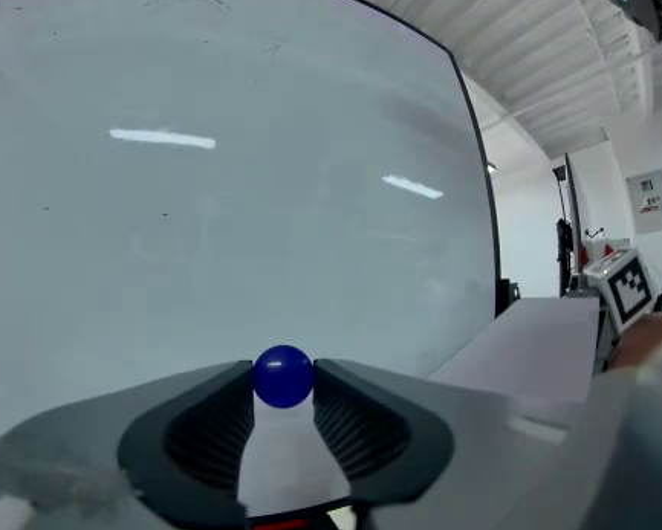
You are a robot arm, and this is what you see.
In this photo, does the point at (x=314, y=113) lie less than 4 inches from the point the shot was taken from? no
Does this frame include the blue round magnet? yes
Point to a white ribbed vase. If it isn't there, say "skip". skip
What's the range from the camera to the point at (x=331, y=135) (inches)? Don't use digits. ten inches
